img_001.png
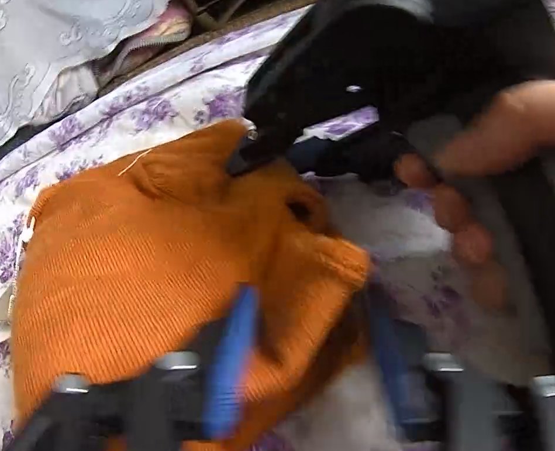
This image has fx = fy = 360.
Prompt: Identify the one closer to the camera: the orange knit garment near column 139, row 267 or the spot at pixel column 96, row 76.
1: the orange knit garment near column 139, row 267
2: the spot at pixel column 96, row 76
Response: 1

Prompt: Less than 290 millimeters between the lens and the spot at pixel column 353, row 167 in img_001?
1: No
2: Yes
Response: 2

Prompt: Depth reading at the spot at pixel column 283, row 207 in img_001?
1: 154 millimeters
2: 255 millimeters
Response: 1

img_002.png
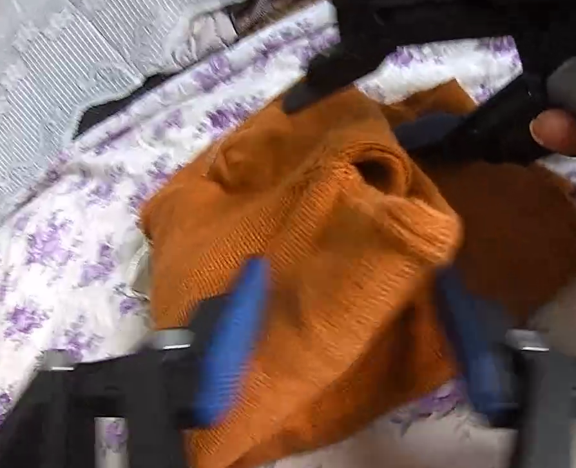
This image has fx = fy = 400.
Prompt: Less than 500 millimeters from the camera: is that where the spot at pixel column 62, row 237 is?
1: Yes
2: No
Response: 1

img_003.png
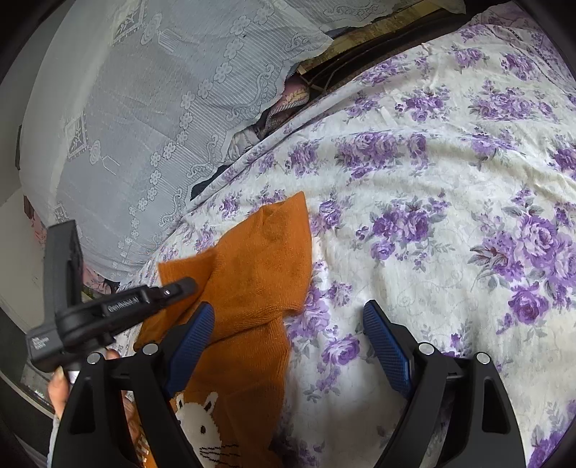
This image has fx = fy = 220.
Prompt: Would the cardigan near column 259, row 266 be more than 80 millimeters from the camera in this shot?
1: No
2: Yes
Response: 2

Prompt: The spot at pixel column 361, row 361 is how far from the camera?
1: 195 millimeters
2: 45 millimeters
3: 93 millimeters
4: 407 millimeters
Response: 3

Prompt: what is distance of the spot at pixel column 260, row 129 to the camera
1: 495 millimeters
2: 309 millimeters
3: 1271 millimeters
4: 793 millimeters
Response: 1

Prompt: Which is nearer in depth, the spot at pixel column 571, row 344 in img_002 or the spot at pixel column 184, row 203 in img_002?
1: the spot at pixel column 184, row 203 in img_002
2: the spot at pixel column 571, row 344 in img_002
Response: 2

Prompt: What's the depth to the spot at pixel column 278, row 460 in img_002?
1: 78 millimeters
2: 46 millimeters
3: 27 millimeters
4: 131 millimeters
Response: 4

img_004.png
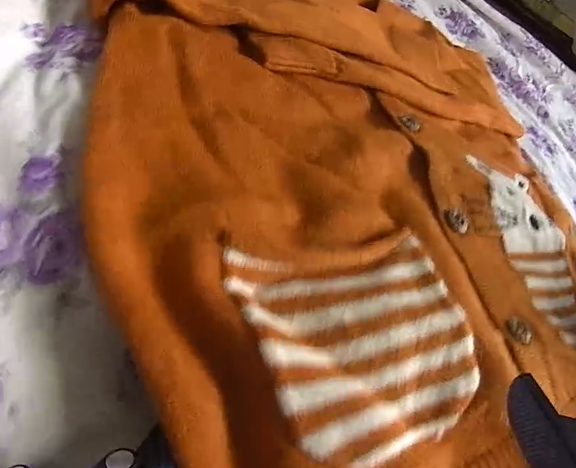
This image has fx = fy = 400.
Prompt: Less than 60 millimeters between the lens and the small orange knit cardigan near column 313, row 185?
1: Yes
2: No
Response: 2

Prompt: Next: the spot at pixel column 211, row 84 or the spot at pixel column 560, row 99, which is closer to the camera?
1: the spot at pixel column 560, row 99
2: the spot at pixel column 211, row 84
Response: 2

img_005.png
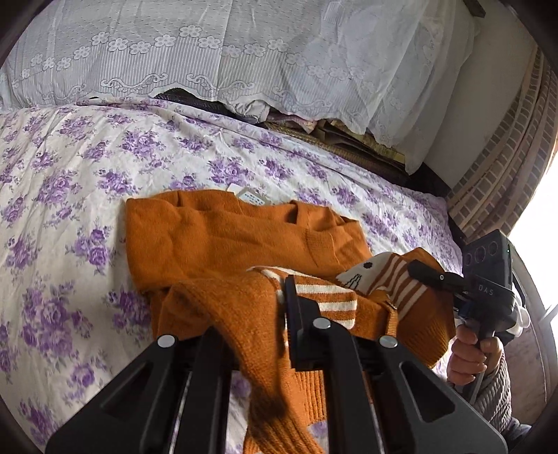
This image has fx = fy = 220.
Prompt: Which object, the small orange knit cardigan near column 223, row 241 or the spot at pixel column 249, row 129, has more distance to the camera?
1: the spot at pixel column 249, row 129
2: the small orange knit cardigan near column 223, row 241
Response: 1

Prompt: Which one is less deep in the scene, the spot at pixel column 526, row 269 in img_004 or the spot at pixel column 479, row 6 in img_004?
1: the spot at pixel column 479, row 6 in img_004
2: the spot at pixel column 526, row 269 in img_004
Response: 2

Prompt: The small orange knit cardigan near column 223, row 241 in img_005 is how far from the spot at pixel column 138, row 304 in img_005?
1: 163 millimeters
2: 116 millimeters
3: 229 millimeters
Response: 2

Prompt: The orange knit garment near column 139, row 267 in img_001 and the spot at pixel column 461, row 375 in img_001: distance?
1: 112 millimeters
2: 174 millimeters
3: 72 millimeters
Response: 1

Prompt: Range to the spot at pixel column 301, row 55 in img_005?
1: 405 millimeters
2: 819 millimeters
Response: 1

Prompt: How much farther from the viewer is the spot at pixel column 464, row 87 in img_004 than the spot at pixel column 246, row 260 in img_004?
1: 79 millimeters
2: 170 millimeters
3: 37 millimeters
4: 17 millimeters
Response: 2

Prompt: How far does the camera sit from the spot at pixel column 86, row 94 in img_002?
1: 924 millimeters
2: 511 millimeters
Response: 2

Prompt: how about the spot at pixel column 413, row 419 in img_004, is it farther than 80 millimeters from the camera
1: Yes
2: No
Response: 1

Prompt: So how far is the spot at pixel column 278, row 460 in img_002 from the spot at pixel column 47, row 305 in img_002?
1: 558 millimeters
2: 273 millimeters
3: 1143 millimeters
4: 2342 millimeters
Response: 2

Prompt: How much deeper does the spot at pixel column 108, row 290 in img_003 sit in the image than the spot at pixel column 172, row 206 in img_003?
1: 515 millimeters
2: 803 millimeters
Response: 1

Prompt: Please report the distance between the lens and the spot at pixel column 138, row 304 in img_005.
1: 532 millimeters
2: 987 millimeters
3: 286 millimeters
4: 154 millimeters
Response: 4

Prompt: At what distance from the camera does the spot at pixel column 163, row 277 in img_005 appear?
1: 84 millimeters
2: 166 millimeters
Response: 2

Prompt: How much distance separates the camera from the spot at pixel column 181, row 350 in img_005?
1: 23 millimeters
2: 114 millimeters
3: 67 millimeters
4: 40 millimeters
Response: 3

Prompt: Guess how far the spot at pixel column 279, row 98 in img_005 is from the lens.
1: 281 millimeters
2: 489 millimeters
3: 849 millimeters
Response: 2

